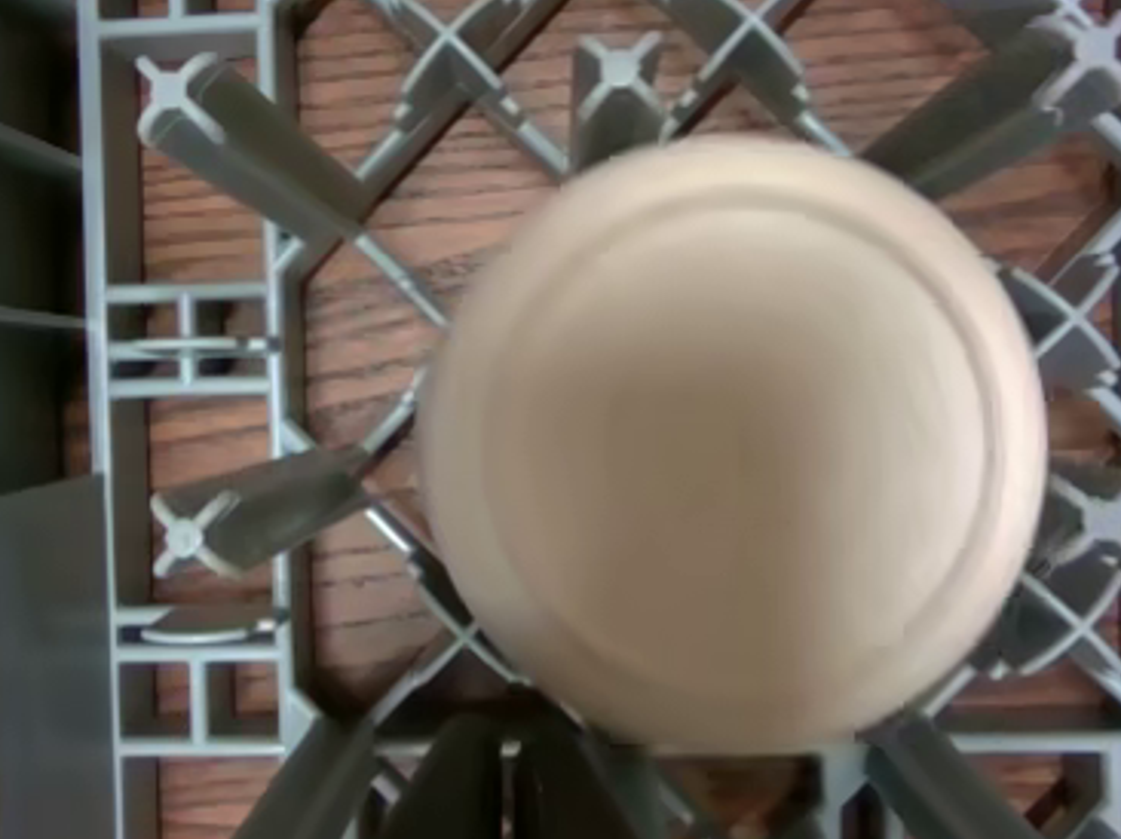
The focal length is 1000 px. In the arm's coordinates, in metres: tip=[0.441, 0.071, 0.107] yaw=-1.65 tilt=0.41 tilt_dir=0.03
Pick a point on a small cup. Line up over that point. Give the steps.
Small cup: pixel (733, 430)
Spot straight below the gripper: (528, 575)
Offset right in the picture ~ 0.019 m
Offset up in the picture ~ 0.034 m
Picture right, in the arm's axes = (cos(yaw), sin(yaw)) = (cos(-1.65), sin(-1.65)) = (-0.079, -0.997)
Picture up, in the arm's axes = (-sin(yaw), cos(yaw)) = (0.997, -0.079)
Move = offset right * picture right + offset up * picture up = 0.019 * (-0.079, -0.997) + 0.034 * (0.997, -0.079) = (0.032, -0.022) m
New position = tip + move = (0.441, 0.071) + (0.032, -0.022) = (0.473, 0.049) m
Length of the move = sqrt(0.032**2 + (-0.022)**2) = 0.039 m
Lined up before the move (within 0.02 m)? 0.039 >= 0.02, so no
